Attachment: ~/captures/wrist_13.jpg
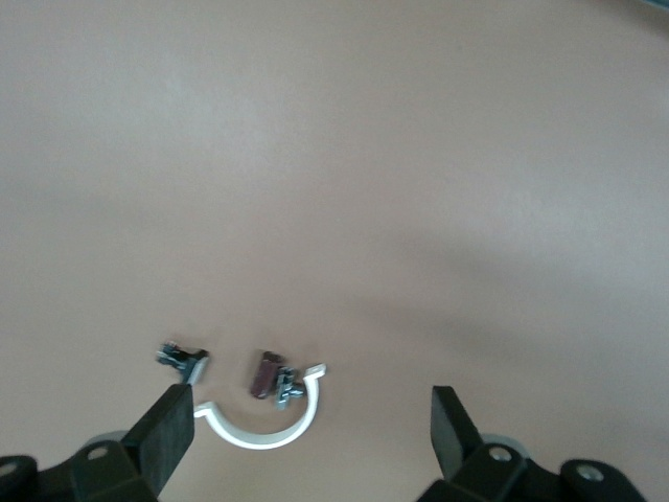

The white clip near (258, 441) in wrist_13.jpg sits 58.5 cm from the camera.
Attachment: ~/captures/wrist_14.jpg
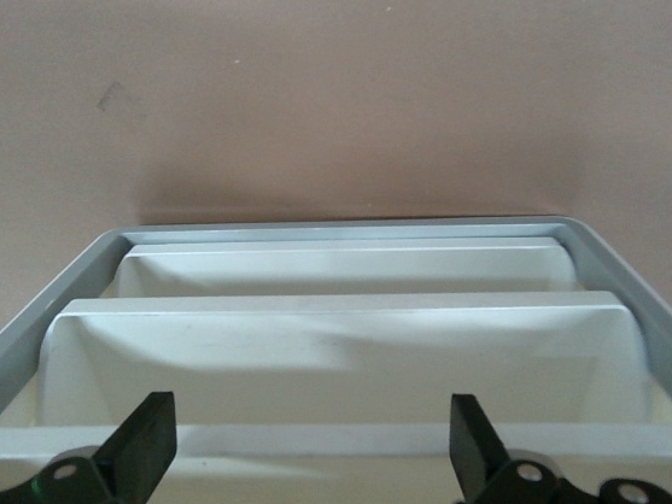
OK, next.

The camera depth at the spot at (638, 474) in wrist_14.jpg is 14.5 cm.
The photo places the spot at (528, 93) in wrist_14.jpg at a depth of 24.0 cm.
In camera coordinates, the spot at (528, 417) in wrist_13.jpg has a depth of 59.8 cm.
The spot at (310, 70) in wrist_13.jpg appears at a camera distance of 50.9 cm.
